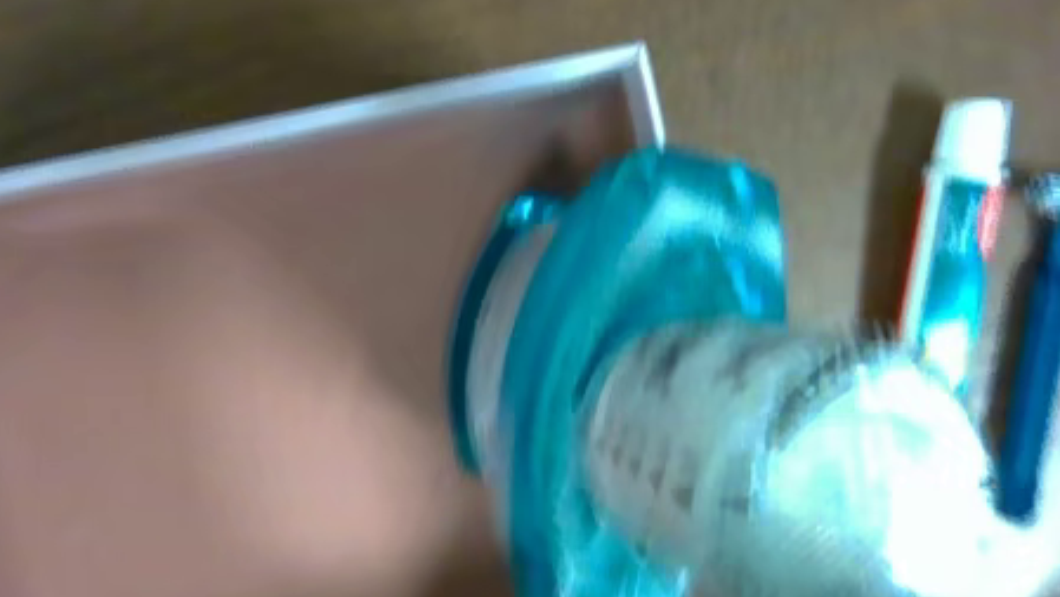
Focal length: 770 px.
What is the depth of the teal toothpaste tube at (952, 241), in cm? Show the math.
Physical size: about 2.2 cm
Opposite edges: (917, 235), (989, 248)
Size in pixels = sqrt((989 - 917)^2 + (248 - 235)^2) = 73 px
Distance from the camera = focal length * physical size / size in pixels = 770 * 2.2 / 73 = 23.2 cm
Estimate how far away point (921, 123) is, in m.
0.242
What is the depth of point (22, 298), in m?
0.225
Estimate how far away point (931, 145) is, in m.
0.243
